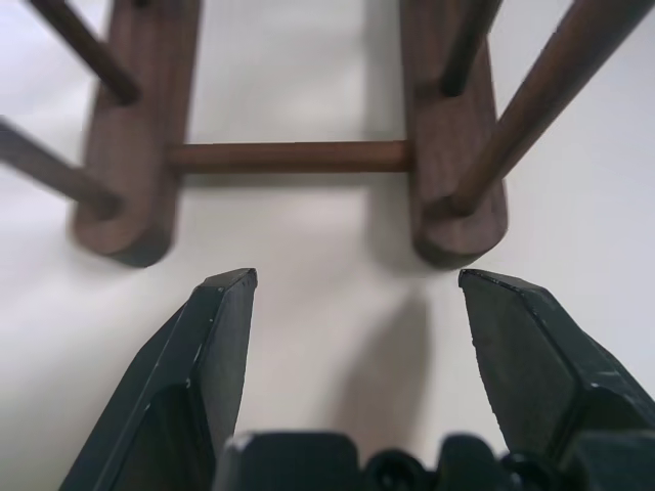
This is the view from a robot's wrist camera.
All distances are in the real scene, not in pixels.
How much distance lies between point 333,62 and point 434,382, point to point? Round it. Approximately 11cm.
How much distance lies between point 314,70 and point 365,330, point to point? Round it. Approximately 9cm.
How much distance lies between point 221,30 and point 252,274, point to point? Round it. Approximately 10cm.
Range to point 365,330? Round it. Roughly 11cm from the viewpoint.
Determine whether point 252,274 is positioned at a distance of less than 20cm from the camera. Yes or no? yes
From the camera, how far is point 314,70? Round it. Somewhere near 14cm.
